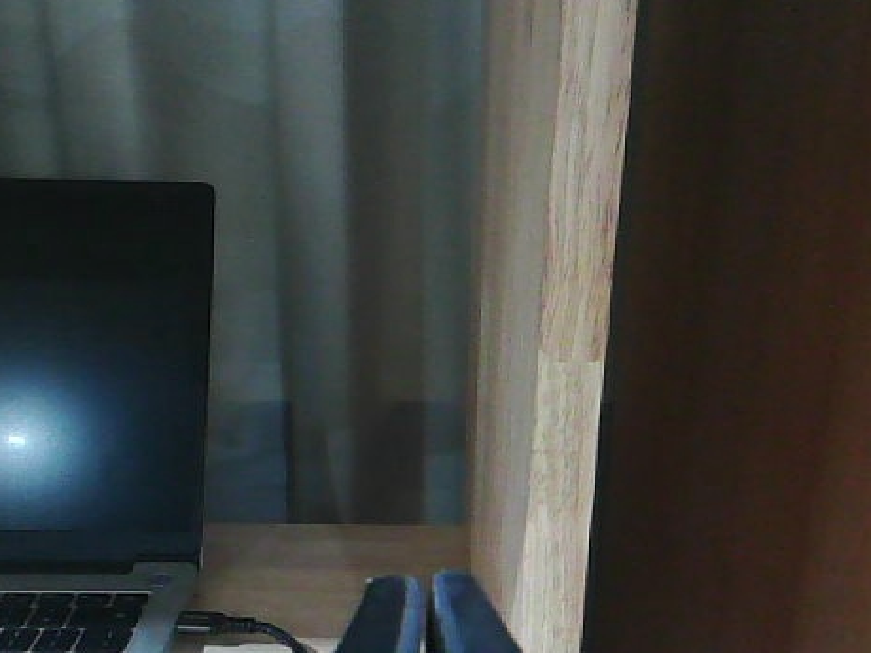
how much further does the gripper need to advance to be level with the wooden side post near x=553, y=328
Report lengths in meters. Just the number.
0.138
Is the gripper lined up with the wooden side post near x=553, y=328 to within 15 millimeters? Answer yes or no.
no
